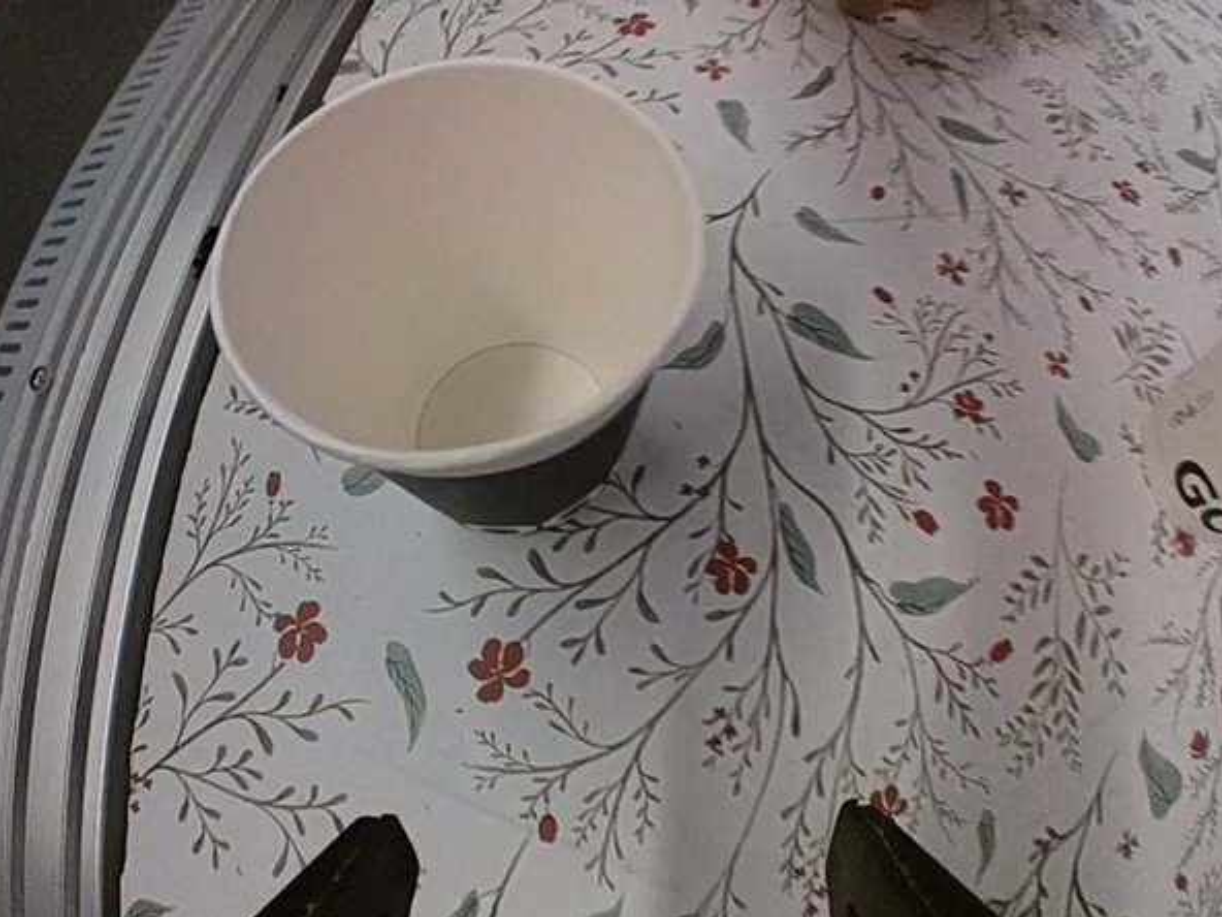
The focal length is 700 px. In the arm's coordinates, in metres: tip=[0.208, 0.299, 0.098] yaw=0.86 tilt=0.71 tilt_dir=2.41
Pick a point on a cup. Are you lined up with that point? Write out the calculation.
Cup: at (459, 263)
Spot straight below the gripper: (611, 771)
Offset right in the image ≈ -0.035 m
Offset up in the image ≈ 0.126 m
Image right, in the arm's axes = (cos(yaw), sin(yaw)) = (cos(0.86), sin(0.86)) = (0.652, 0.758)
Image up, in the arm's axes = (-sin(yaw), cos(yaw)) = (-0.758, 0.652)
Move = offset right × image right + offset up × image up = -0.035 × (0.652, 0.758) + 0.126 × (-0.758, 0.652) = (-0.118, 0.056) m
Goal = tip + move = (0.208, 0.299) + (-0.118, 0.056) = (0.090, 0.355) m
Length of the move = √((-0.118)² + 0.056²) = 0.131 m
Lined up (within 0.02 m)? 0.131 ≥ 0.02, so no
